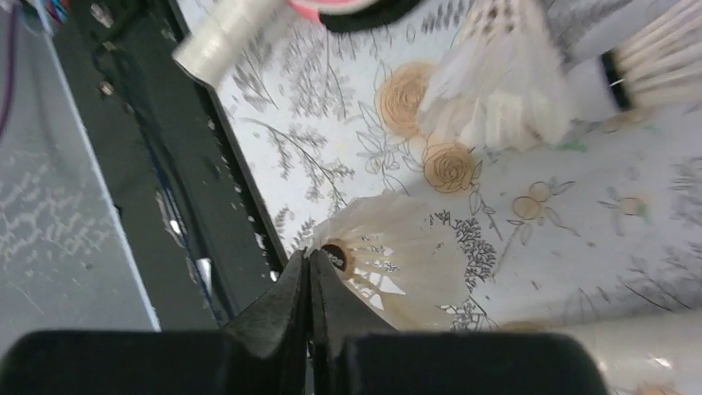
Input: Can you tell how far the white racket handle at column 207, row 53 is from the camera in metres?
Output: 0.226 metres.
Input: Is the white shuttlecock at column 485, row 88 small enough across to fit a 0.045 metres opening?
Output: No.
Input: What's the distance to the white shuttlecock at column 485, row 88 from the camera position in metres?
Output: 0.166 metres.
